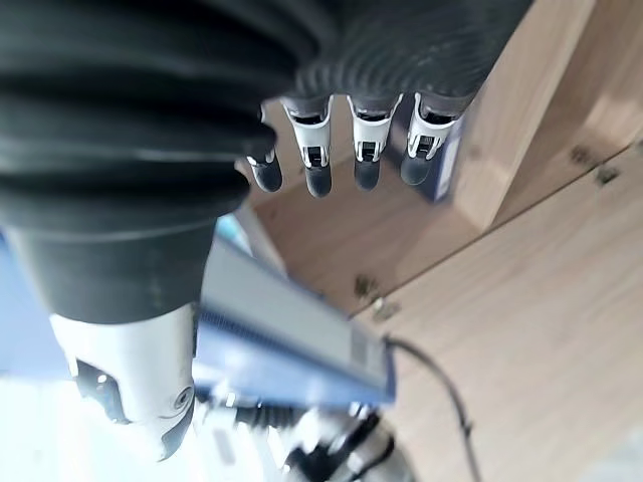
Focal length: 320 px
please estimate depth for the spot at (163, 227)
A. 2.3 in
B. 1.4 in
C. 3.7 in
A
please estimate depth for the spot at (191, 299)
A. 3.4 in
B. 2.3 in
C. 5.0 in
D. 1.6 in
A
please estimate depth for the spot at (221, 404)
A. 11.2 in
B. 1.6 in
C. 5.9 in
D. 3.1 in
A
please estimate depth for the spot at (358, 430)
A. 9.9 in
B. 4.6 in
A
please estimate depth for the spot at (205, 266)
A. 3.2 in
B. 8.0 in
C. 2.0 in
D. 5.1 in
A
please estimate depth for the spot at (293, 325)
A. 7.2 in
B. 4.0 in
A
